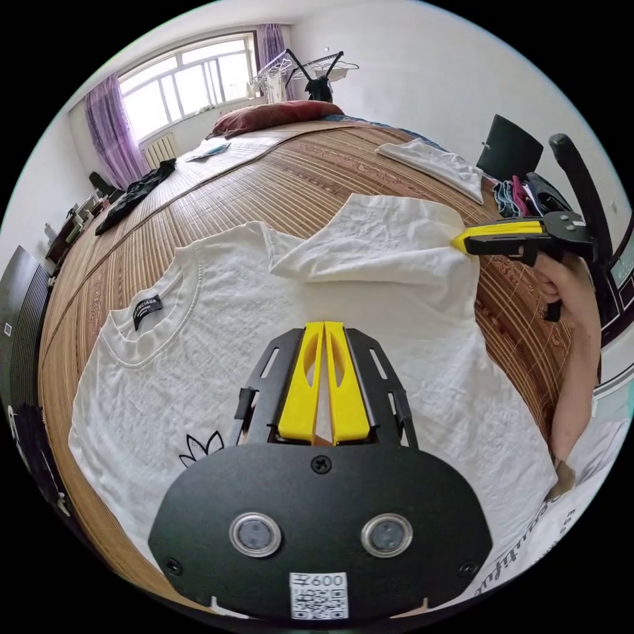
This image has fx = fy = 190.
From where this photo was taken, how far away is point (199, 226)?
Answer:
34.3 cm
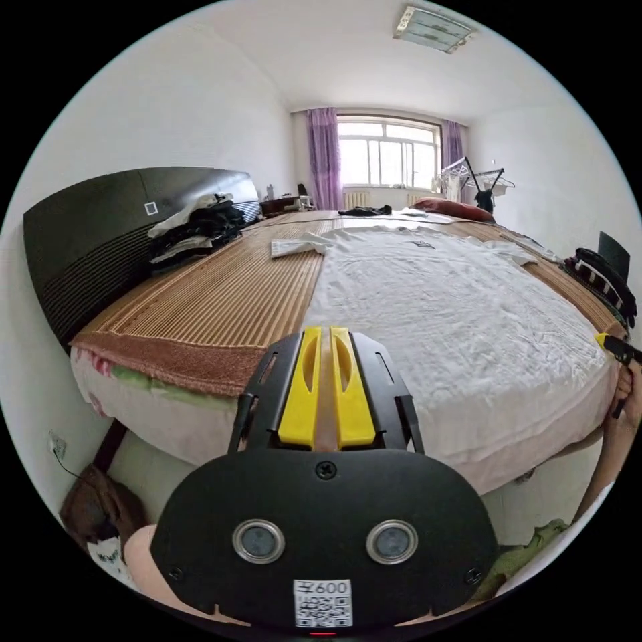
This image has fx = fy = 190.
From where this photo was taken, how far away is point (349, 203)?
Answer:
433.4 cm
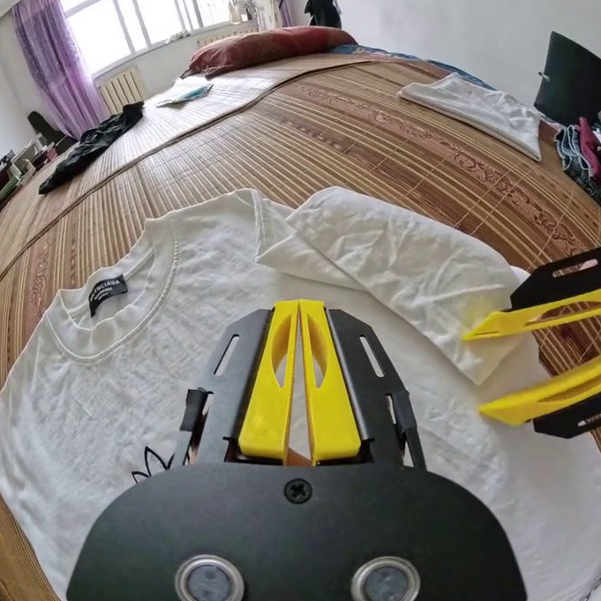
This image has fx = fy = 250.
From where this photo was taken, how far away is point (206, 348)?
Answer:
26.1 cm
